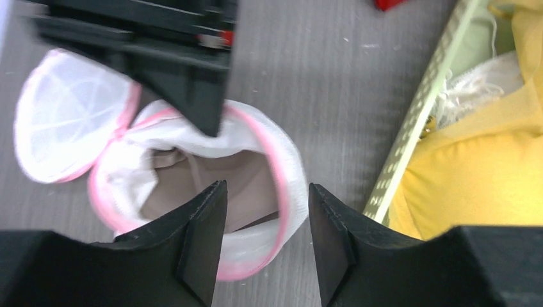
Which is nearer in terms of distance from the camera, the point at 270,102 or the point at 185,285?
the point at 185,285

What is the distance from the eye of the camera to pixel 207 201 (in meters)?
0.112

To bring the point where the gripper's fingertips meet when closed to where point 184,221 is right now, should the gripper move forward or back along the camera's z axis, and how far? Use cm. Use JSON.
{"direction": "back", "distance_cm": 6.0}

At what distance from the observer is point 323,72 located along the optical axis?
0.284m

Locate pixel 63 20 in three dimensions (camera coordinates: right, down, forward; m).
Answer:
(-0.099, -0.064, 0.130)

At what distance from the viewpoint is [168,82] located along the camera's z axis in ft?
0.566

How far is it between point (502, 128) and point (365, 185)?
0.115m

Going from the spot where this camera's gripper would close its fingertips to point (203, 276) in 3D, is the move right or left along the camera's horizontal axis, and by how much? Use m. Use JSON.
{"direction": "left", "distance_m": 0.022}

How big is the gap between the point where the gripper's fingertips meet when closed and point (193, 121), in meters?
0.081

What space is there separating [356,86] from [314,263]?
18.0cm

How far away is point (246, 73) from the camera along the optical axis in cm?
29.4

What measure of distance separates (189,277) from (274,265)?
0.203 m

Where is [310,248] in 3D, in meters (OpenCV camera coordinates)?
(0.038, 0.090, 0.267)

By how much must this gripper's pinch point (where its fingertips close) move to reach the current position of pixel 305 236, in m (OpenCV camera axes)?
(0.035, 0.061, 0.119)

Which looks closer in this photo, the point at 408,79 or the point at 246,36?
the point at 408,79

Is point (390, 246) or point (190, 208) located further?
point (190, 208)

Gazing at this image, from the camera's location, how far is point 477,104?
0.231 metres

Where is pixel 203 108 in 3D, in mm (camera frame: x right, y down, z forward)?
(-46, -32, 186)

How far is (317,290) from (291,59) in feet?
0.762

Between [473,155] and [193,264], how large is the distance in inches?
8.84

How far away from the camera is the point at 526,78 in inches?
8.25

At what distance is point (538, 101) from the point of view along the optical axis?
0.200m

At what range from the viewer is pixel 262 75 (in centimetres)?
29.2

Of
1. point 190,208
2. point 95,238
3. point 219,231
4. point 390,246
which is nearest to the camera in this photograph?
point 390,246

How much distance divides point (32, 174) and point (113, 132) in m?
0.109

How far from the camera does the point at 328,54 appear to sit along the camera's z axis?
0.937 feet

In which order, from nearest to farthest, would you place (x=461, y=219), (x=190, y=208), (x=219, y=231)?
(x=190, y=208) < (x=219, y=231) < (x=461, y=219)
